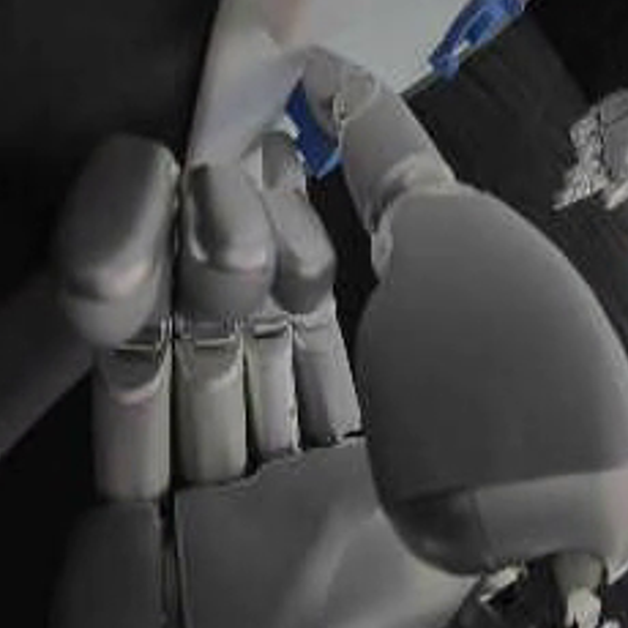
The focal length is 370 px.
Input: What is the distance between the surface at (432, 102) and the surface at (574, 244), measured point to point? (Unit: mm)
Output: They're about 930 mm apart.
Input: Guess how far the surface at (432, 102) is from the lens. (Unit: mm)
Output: Depth: 1139 mm.
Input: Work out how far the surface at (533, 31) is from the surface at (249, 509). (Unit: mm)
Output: Just about 2680 mm.
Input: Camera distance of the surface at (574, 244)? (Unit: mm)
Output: I'd say 1436 mm.
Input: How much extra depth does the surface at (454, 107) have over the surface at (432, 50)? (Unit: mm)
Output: 966 mm, approximately.
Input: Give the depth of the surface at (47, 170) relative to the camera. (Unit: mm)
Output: Roughly 60 mm from the viewpoint.
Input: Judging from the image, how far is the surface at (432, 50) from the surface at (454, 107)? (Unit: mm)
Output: Close to 1147 mm.
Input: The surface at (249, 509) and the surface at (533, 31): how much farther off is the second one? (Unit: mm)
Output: My estimate is 1720 mm.
